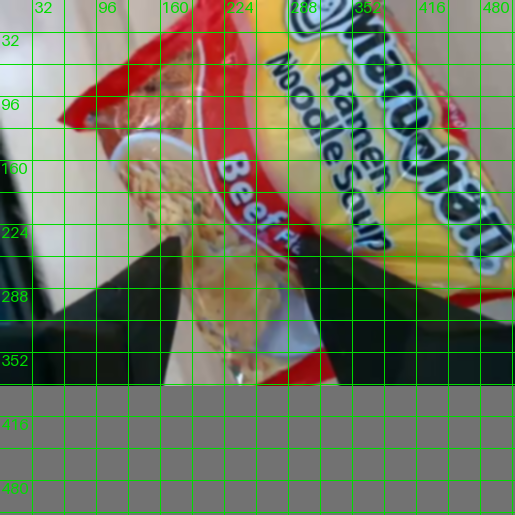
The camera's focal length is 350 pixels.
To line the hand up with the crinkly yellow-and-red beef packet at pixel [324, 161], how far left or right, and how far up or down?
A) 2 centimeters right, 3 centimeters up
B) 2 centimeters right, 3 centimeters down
A
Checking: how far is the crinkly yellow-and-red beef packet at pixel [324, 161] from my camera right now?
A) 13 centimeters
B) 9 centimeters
B
